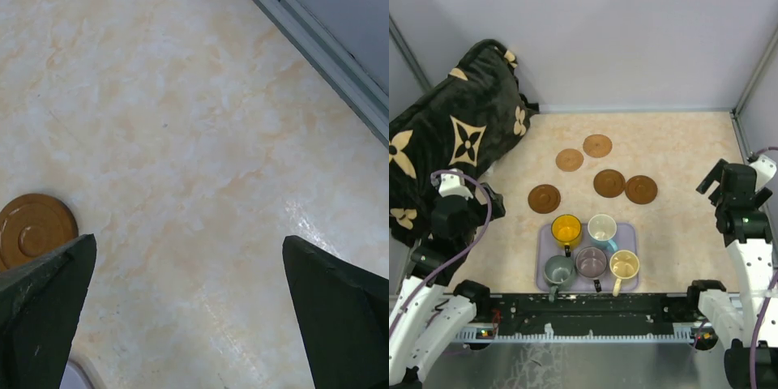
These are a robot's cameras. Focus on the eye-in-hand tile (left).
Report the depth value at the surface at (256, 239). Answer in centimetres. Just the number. 33.6
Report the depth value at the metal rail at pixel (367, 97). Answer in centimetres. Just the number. 33.2
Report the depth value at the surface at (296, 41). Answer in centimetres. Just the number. 35.3
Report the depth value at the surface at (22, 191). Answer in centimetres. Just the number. 39.1
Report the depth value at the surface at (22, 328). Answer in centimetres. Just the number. 8.6
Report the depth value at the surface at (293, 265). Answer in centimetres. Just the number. 13.5
